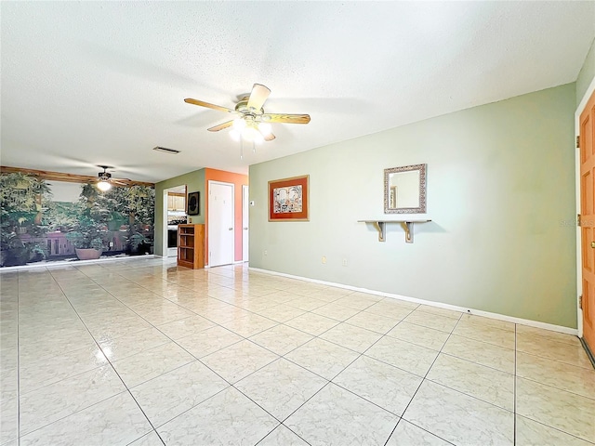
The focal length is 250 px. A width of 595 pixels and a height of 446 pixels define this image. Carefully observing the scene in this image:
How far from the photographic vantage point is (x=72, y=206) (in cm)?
673

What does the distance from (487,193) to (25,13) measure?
162 inches

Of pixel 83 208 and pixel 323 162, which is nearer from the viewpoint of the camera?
pixel 323 162

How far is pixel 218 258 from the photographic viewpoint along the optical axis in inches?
249

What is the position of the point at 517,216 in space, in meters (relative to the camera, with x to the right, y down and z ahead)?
(2.29, -0.06, 2.64)

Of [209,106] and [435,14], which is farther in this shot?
[209,106]

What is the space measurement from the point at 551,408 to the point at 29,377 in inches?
128

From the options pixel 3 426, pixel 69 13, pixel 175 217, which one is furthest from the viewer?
pixel 175 217

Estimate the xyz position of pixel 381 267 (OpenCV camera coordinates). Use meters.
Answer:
(1.20, 0.63, 3.63)

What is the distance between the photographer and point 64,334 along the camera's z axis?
2.38 m

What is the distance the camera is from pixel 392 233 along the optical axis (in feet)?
11.5

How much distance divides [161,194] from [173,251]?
1.83 metres

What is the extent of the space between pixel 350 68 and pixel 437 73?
79 cm

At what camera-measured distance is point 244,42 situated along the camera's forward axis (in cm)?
185

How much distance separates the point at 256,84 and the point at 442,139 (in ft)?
7.65

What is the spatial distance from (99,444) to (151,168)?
19.9 feet

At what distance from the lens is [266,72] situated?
222 cm

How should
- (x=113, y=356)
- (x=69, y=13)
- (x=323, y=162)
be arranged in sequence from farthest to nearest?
(x=323, y=162) > (x=113, y=356) > (x=69, y=13)

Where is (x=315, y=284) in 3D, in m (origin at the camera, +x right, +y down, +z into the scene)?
(0.31, 1.06, 4.34)

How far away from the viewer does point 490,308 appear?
2.79 meters

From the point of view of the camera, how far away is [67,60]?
2.06 meters

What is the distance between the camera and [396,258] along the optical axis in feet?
11.4
